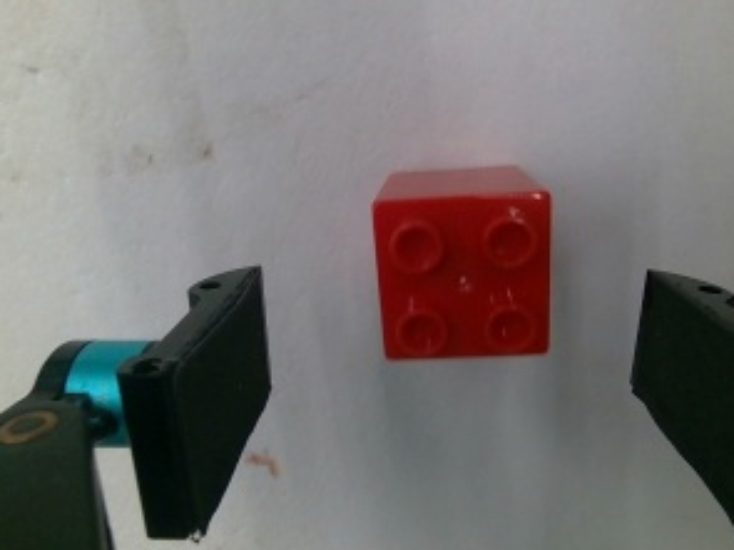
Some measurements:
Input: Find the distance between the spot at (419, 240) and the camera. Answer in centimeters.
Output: 9.3 centimeters.
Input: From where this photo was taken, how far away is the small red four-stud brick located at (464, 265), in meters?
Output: 0.093 meters.
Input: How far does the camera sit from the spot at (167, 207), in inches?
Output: 5.7 inches.
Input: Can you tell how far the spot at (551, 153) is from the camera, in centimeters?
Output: 12.8 centimeters.
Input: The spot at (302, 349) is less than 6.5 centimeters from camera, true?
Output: No.
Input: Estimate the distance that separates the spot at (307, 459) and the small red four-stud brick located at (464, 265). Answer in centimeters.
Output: 9.5 centimeters.
